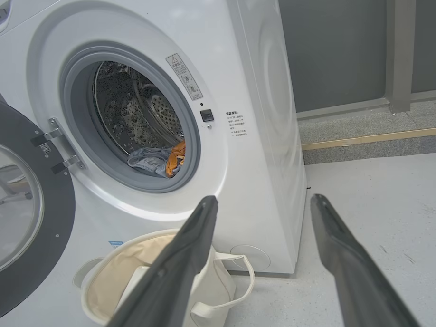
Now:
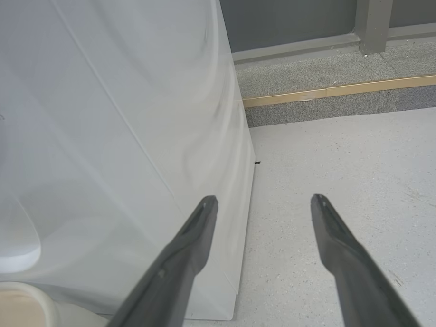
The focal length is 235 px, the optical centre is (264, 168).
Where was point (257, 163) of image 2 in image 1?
[308, 188]
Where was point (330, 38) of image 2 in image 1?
[365, 102]
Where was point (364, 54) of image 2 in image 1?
[393, 113]
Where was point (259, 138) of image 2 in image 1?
[310, 172]
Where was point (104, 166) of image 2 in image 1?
[264, 152]
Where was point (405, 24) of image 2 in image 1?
[425, 89]
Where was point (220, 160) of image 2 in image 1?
[291, 172]
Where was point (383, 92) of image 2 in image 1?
[407, 140]
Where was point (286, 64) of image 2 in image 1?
[330, 121]
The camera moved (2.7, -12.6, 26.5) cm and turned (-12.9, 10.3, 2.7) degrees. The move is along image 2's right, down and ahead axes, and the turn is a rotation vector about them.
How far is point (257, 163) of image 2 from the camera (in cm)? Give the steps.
Match in image 1: (308, 188)
Lens distortion: small
Without the rotation = (308, 188) rotated by (12.9, -10.3, -2.7) degrees = (265, 134)
Disparity in y = 134 - 163 = -29 px
Pixels from centre = 134 - 168 = -34 px
Depth = (focal length × move down - pixels from centre × move ahead) / disparity = (235 × (-12.6) - (-34) × 26.5) / (-29) = (-2961 - (-901)) / (-29) = -2060 / (-29) = 71.0 cm
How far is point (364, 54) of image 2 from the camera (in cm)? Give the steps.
Match in image 1: (393, 113)
Lens distortion: small
Without the rotation = (393, 113) rotated by (12.9, -10.3, -2.7) degrees = (346, 55)
Disparity in x = 346 - 364 = -18 px
Pixels from centre = 346 - 264 = 82 px
Depth = (focal length × move right - pixels from centre × move ahead) / disparity = (235 × 2.7 - 82 × 26.5) / (-18) = (634.5 - 2173) / (-18) = -1538.5 / (-18) = 85.5 cm
